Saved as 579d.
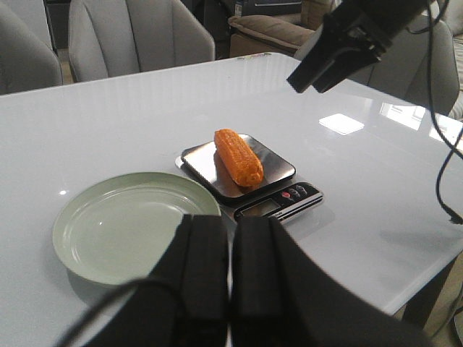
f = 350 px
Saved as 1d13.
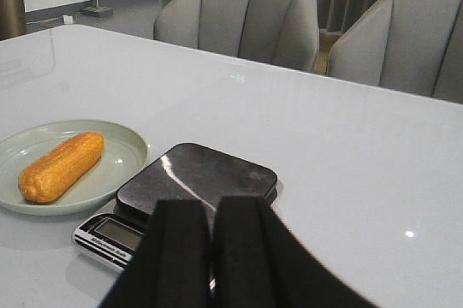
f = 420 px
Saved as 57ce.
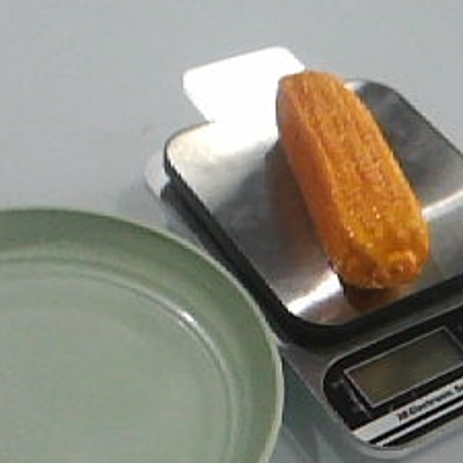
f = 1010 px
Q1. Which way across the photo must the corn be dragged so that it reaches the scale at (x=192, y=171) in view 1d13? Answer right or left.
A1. Right

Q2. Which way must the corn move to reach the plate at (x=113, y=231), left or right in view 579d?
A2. Left

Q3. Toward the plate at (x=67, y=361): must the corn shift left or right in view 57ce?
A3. Left

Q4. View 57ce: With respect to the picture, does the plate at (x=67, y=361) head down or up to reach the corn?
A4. Up

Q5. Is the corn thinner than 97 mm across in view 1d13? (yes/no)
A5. Yes

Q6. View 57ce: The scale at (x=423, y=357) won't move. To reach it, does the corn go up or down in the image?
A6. Down

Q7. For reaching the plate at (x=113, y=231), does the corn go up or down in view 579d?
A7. Down

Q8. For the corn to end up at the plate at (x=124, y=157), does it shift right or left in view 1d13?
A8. Right

